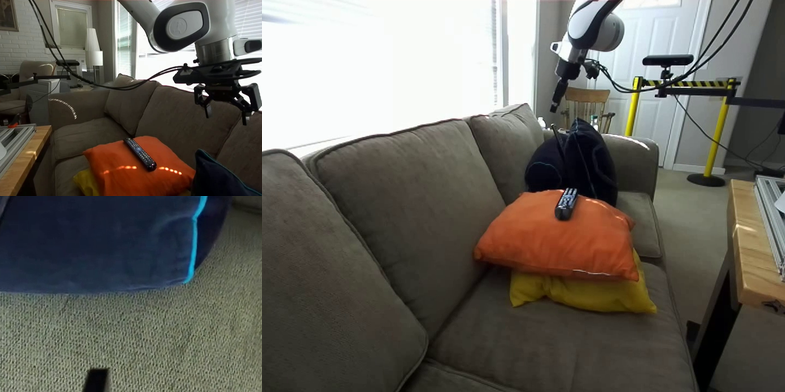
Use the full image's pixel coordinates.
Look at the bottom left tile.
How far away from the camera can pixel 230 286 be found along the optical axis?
0.473 metres

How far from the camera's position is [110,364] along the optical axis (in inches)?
15.95

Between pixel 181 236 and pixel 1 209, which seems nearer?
pixel 1 209

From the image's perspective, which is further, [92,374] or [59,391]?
[59,391]

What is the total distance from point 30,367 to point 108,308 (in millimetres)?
94

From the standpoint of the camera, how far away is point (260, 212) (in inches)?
23.07

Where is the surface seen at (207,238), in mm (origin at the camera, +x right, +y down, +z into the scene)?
(66, -47, 383)

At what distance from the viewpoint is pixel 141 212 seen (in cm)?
34.1

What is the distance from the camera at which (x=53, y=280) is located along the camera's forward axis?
0.377 metres

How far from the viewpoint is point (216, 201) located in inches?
14.41

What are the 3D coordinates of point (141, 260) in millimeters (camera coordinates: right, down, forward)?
(9, -27, 361)

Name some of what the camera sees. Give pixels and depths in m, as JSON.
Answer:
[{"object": "bag", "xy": [102, 226], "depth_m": 0.345}]

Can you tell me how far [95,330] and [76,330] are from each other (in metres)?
0.018

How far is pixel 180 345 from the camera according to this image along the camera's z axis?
42.4 cm

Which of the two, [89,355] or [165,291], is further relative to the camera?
[165,291]

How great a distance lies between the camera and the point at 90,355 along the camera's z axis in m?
0.408

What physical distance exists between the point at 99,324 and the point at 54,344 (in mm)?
47

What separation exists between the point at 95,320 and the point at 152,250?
0.352 feet
